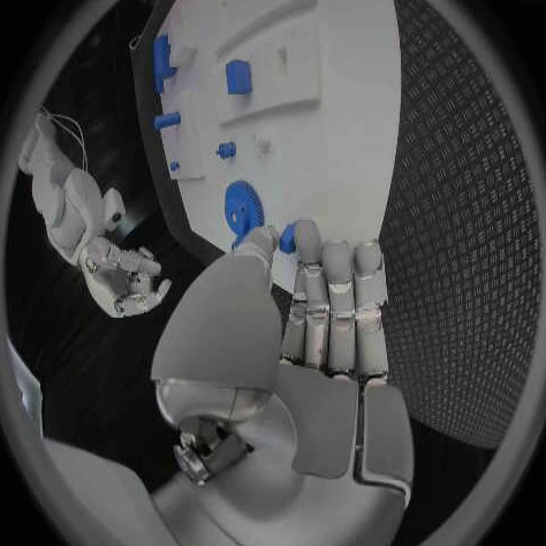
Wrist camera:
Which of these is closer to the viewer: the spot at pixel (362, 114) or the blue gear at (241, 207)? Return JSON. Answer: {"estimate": "spot at pixel (362, 114)"}
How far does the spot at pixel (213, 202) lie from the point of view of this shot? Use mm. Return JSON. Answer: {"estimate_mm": 231}
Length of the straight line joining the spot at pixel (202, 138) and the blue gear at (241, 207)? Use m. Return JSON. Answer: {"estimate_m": 0.108}
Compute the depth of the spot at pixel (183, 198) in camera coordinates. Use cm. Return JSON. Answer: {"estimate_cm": 31.2}
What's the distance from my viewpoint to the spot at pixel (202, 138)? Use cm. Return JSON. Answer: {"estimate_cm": 17.3}
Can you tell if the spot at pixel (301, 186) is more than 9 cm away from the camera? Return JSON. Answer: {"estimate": true}
